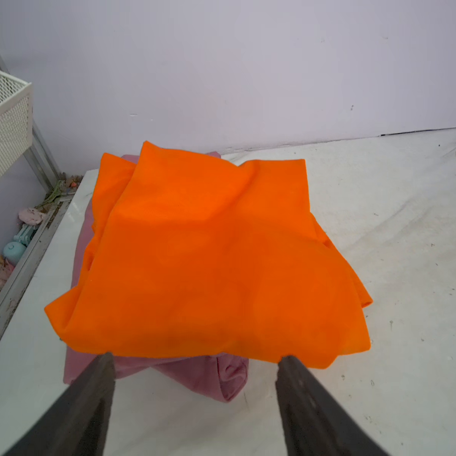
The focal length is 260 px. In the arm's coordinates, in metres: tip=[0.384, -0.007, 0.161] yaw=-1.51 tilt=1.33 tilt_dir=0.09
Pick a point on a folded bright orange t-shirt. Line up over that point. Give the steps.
Folded bright orange t-shirt: at (207, 257)
Spot straight below the gripper: (225, 454)
Gap right in the picture: about 0.000 m
Gap up in the picture: about 0.097 m
Picture right, in the arm's axes = (cos(yaw), sin(yaw)) = (cos(-1.51), sin(-1.51)) = (0.061, -0.998)
Picture up, in the arm's axes = (-sin(yaw), cos(yaw)) = (0.998, 0.061)
Move = gap right * picture right + gap up * picture up = 0.000 * (0.061, -0.998) + 0.097 * (0.998, 0.061) = (0.097, 0.006) m
New position = tip + move = (0.384, -0.007) + (0.097, 0.006) = (0.481, -0.001) m
Length of the move = sqrt(0.097^2 + 0.006^2) = 0.097 m
Already lined up (within 0.02 m)? 0.097 >= 0.02, so no
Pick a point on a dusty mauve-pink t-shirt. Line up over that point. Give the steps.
Dusty mauve-pink t-shirt: at (195, 375)
Spot straight below the gripper: (225, 454)
Gap right in the picture: about -0.020 m
Gap up in the picture: about 0.046 m
Picture right, in the arm's axes = (cos(yaw), sin(yaw)) = (cos(-1.51), sin(-1.51)) = (0.061, -0.998)
Picture up, in the arm's axes = (-sin(yaw), cos(yaw)) = (0.998, 0.061)
Move = gap right * picture right + gap up * picture up = -0.020 * (0.061, -0.998) + 0.046 * (0.998, 0.061) = (0.045, 0.023) m
New position = tip + move = (0.384, -0.007) + (0.045, 0.023) = (0.429, 0.016) m
Length of the move = sqrt(0.045^2 + 0.023^2) = 0.051 m
Already lined up (within 0.02 m)? 0.051 >= 0.02, so no
